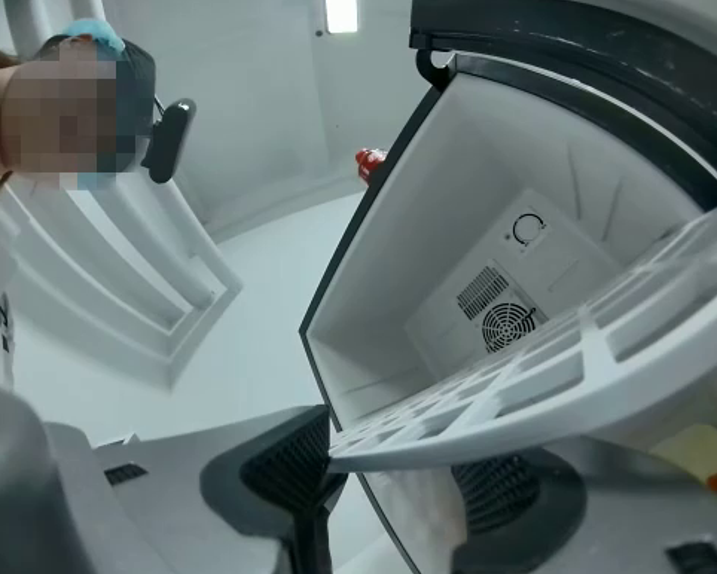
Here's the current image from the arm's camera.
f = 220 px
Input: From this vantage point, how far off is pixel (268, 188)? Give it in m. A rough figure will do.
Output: Roughly 2.15 meters.
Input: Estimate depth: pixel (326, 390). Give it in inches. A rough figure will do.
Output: Roughly 12 inches.
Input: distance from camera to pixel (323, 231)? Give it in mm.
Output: Roughly 1427 millimeters.
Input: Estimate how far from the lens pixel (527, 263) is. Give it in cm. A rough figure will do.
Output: Roughly 24 centimeters.
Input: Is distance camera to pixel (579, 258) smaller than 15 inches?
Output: Yes.
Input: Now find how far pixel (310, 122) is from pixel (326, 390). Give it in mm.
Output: Roughly 2276 millimeters.
